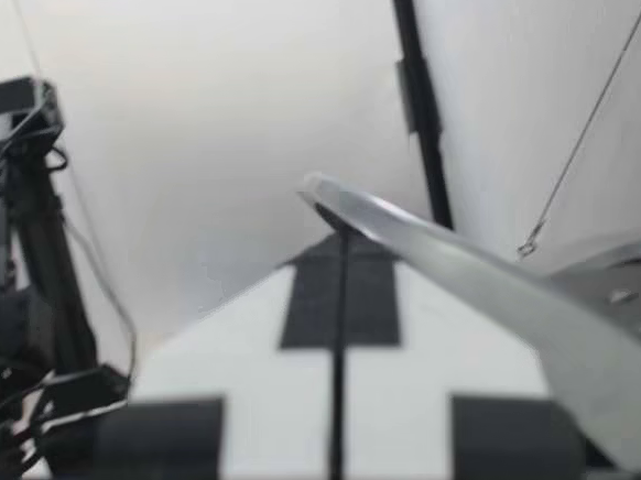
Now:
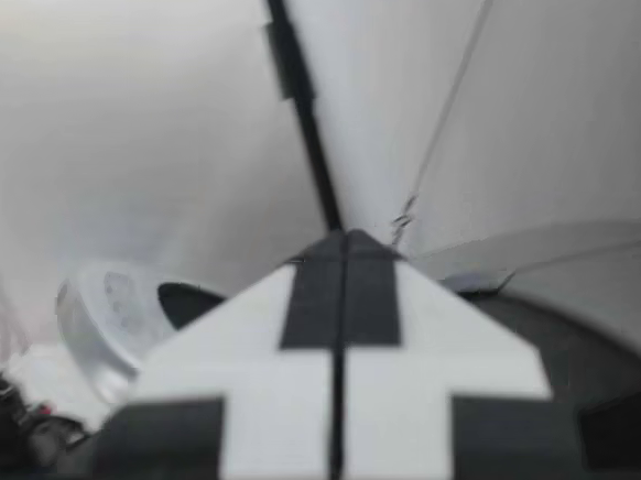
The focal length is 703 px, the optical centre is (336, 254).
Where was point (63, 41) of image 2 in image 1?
[208, 78]
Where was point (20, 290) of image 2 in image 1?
[148, 312]
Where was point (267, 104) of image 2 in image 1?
[394, 137]
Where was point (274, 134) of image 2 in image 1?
[398, 168]
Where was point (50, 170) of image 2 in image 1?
[186, 197]
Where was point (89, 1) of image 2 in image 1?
[235, 42]
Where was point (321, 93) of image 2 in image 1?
[447, 127]
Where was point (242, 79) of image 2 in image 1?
[371, 115]
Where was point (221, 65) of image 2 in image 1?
[352, 101]
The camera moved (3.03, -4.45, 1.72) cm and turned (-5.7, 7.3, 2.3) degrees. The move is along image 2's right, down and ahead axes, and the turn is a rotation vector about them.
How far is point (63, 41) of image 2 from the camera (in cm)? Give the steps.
Same point in image 1: (208, 78)
Lens distortion: small
With the camera's turn undone = (208, 78) rotated by (5.7, -7.3, -2.3) degrees = (98, 2)
Disparity in y = 2 − 41 = -39 px
Pixels from centre = 2 − 254 = -252 px
Depth = (focal length × move down − pixels from centre × move ahead) ÷ disparity = (703 × (-4.45) − (-252) × 1.72) ÷ (-39) = (-3128.35 − (-433.44)) ÷ (-39) = -2694.91 ÷ (-39) = 69.1 cm
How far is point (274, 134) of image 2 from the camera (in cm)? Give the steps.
Same point in image 1: (398, 168)
Lens distortion: small
With the camera's turn undone = (398, 168) rotated by (5.7, -7.3, -2.3) degrees = (304, 96)
Disparity in y = 96 − 134 = -38 px
Pixels from centre = 96 − 254 = -158 px
Depth = (focal length × move down − pixels from centre × move ahead) ÷ disparity = (703 × (-4.45) − (-158) × 1.72) ÷ (-38) = (-3128.35 − (-271.76)) ÷ (-38) = -2856.59 ÷ (-38) = 75.2 cm
